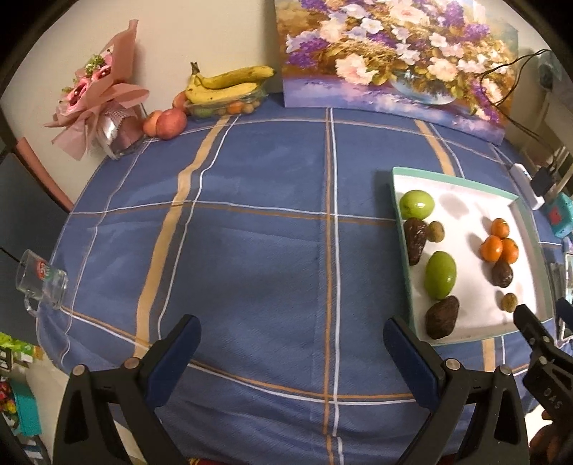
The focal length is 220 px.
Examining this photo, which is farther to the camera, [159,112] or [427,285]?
[159,112]

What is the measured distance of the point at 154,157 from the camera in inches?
14.77

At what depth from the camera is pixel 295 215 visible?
0.27m

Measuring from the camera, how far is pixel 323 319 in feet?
0.70

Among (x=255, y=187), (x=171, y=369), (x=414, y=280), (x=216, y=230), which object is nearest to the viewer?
(x=171, y=369)

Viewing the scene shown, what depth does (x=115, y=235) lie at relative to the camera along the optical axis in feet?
0.95

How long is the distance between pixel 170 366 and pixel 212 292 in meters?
0.17

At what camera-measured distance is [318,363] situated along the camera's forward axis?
0.627 ft

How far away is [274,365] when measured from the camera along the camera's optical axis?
194mm

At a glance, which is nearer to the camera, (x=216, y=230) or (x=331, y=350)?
(x=331, y=350)

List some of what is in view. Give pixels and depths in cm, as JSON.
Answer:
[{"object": "blue tablecloth", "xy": [250, 250], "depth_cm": 25.4}]

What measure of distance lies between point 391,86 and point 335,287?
0.43m

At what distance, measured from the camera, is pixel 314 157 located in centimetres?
31.6

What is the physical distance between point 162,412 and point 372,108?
625mm

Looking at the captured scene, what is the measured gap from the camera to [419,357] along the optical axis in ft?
0.23

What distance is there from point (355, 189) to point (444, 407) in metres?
0.28

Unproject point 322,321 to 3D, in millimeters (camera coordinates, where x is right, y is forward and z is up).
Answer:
(33, 211, -71)

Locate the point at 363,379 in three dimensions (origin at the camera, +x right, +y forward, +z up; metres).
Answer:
(0.072, 0.179, -0.125)
